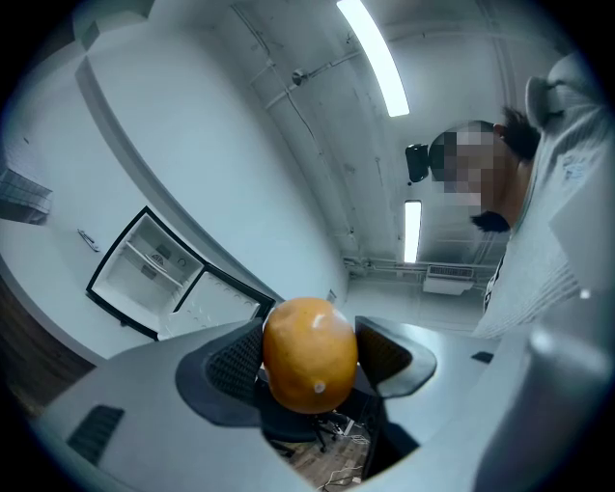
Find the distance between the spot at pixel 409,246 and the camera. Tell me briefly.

The depth of the spot at pixel 409,246 is 1.89 m.

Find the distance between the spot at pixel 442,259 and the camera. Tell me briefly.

The depth of the spot at pixel 442,259 is 2.30 m.

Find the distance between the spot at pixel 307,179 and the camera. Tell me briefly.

The depth of the spot at pixel 307,179 is 2.19 m.

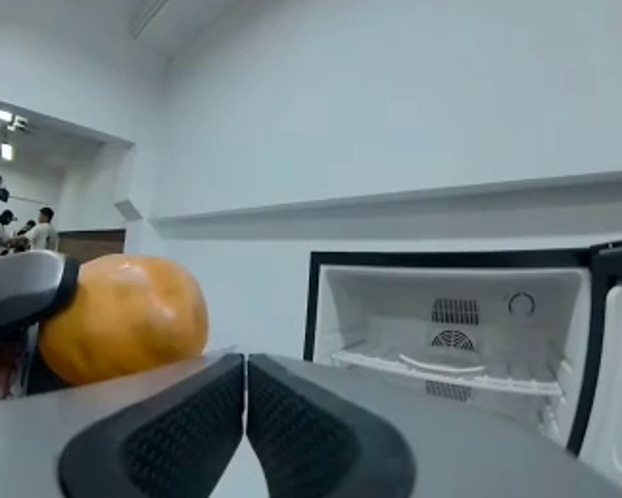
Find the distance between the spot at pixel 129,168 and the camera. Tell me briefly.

The depth of the spot at pixel 129,168 is 2.02 m.

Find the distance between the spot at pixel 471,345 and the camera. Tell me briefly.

The depth of the spot at pixel 471,345 is 0.54 m.

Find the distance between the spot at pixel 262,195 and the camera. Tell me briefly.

The depth of the spot at pixel 262,195 is 1.41 m.

